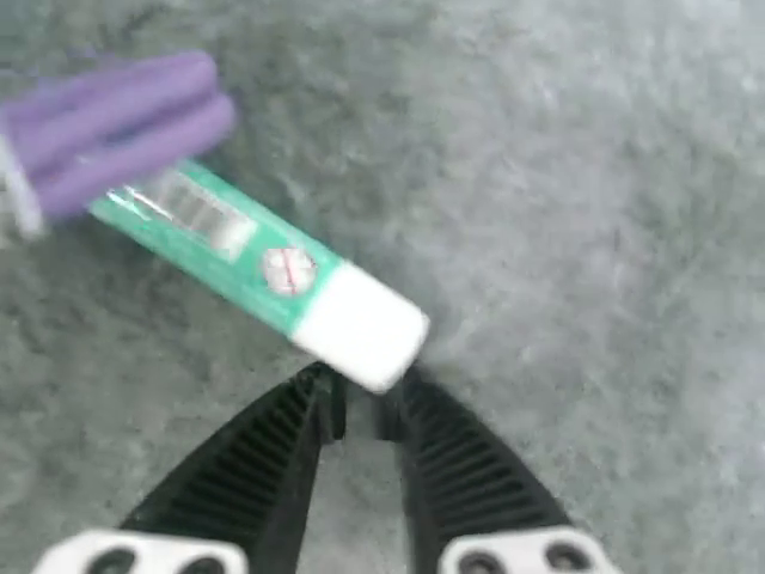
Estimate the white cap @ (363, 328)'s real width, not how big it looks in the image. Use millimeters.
23 mm
